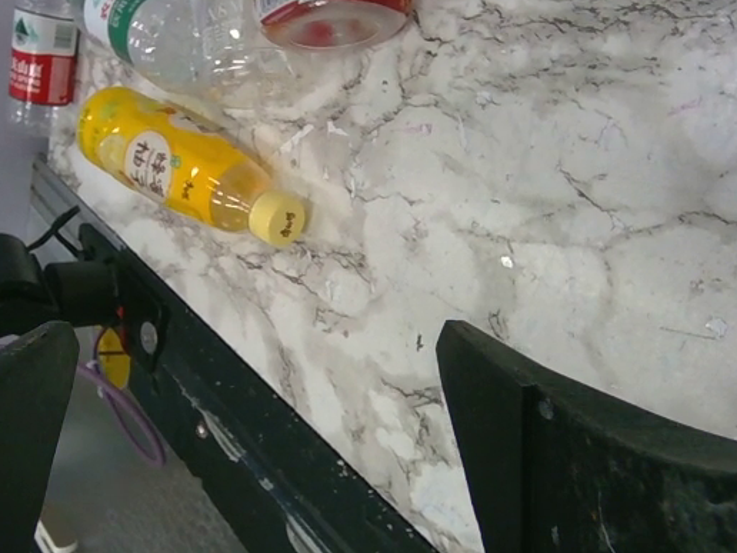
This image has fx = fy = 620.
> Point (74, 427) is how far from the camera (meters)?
The z-distance from the camera to point (74, 427) is 0.690 meters.
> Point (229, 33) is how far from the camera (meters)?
The z-distance from the camera to point (229, 33) is 0.315 meters.
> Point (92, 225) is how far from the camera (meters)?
The z-distance from the camera to point (92, 225) is 0.612 meters.
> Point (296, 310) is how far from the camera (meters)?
The z-distance from the camera to point (296, 310) is 0.390 meters.
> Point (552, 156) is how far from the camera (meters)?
The z-distance from the camera to point (552, 156) is 0.265 meters.
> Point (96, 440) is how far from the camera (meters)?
The z-distance from the camera to point (96, 440) is 0.642 meters.
